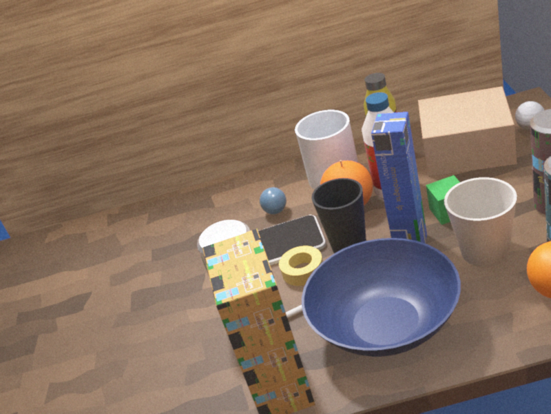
- farther from viewpoint point (25, 316) vs the bowl at (381, 296): Point (25, 316)
- farther from viewpoint the box at (257, 323) vs the cup at (341, 219): The cup
- farther from viewpoint the mug at (326, 147) vs point (381, 286): The mug at (326, 147)
- farther from viewpoint point (322, 114) vs point (508, 204): Point (322, 114)
- point (295, 222) depth from viewpoint: 106.9 centimetres
